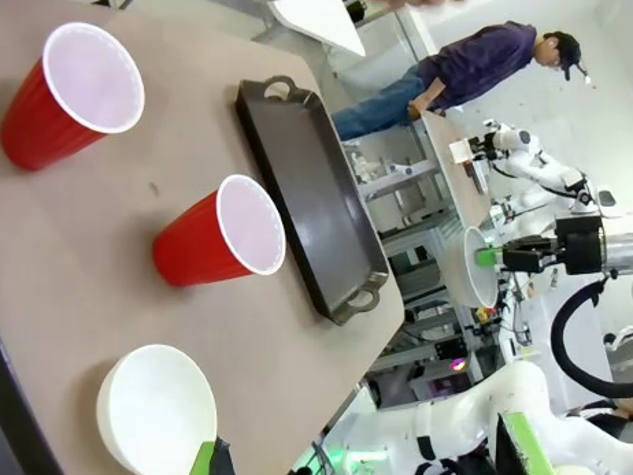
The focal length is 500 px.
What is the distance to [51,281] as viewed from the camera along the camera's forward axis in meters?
0.380

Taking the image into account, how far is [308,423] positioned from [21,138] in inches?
18.60

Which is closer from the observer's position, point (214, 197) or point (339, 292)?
point (214, 197)

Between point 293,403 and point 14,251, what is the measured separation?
383 mm

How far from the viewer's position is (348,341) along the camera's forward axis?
2.534 feet

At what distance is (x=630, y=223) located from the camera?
56.9 cm

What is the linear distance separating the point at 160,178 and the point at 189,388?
24.1cm

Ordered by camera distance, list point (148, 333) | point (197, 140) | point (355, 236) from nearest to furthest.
point (148, 333) → point (197, 140) → point (355, 236)

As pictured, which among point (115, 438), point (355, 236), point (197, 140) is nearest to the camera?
point (115, 438)

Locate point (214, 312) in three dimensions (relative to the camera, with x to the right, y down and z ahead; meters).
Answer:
(-0.114, 0.083, 0.542)

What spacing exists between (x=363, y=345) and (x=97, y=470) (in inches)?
20.68

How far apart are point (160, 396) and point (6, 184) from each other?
0.227 m

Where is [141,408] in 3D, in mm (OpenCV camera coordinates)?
(-147, 143, 383)

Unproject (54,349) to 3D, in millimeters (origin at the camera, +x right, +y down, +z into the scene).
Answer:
(-217, 91, 364)

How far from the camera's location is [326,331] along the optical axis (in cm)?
72.6

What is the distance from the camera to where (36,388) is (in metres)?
0.338

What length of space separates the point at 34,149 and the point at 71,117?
2.63 inches

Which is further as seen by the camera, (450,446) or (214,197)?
(450,446)

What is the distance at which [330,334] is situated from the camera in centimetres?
73.3

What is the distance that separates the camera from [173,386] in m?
0.412

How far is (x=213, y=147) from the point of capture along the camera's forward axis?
0.644 meters

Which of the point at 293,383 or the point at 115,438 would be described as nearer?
the point at 115,438

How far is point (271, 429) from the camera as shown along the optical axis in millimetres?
548
